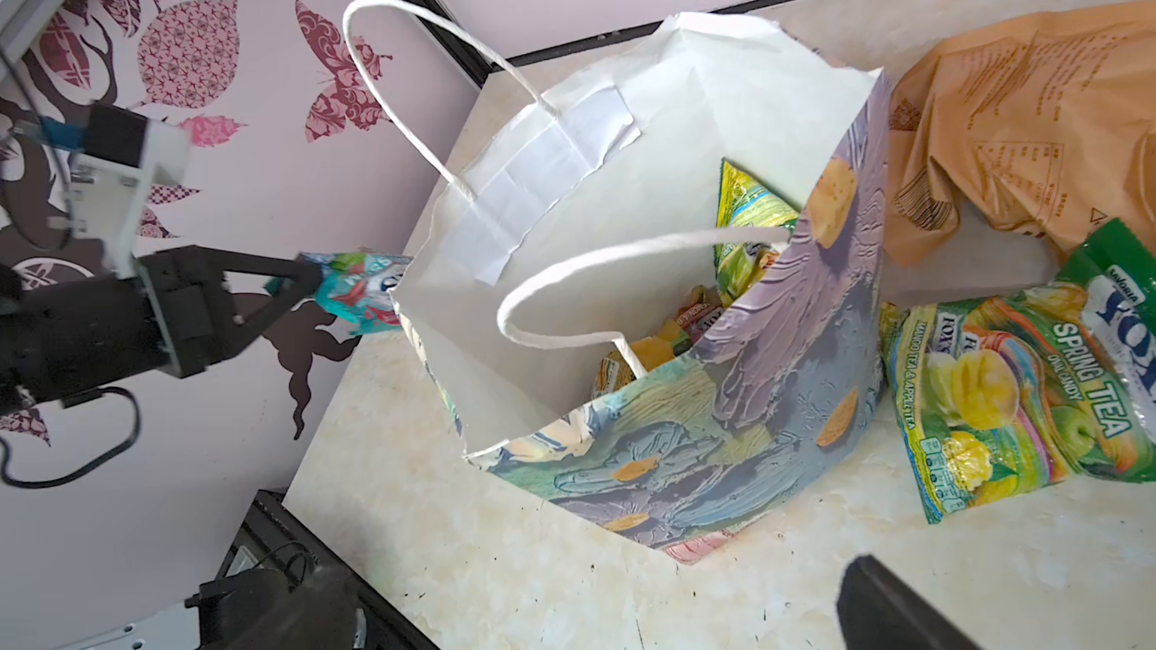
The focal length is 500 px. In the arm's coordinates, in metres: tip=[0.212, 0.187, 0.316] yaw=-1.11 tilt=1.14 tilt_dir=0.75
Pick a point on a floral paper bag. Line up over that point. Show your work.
Floral paper bag: at (714, 465)
Where the gripper would land: (850, 635)
Error right in the picture ≈ -0.018 m
Error up in the picture ≈ 0.059 m
Picture right, in the arm's axes = (cos(yaw), sin(yaw)) = (cos(-1.11), sin(-1.11)) = (0.445, -0.896)
Picture up, in the arm's axes = (-sin(yaw), cos(yaw)) = (0.896, 0.445)
Move = error right × picture right + error up × picture up = -0.018 × (0.445, -0.896) + 0.059 × (0.896, 0.445) = (0.045, 0.042) m
New position = tip + move = (0.212, 0.187) + (0.045, 0.042) = (0.257, 0.229) m
Length of the move = √(0.045² + 0.042²) = 0.062 m
Lined up to begin with (within 0.02 m)? 0.062 ≥ 0.02, so no
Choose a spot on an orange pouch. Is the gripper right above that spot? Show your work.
Orange pouch: at (1064, 115)
Where the gripper would land: (850, 635)
Error right in the picture ≈ 0.197 m
Error up in the picture ≈ 0.241 m
Picture right, in the arm's axes = (cos(yaw), sin(yaw)) = (cos(-1.11), sin(-1.11)) = (0.445, -0.896)
Picture up, in the arm's axes = (-sin(yaw), cos(yaw)) = (0.896, 0.445)
Move = error right × picture right + error up × picture up = 0.197 × (0.445, -0.896) + 0.241 × (0.896, 0.445) = (0.304, -0.069) m
New position = tip + move = (0.212, 0.187) + (0.304, -0.069) = (0.516, 0.118) m
Length of the move = √(0.304² + (-0.069)²) = 0.312 m
Lined up (within 0.02 m)? 0.312 ≥ 0.02, so no
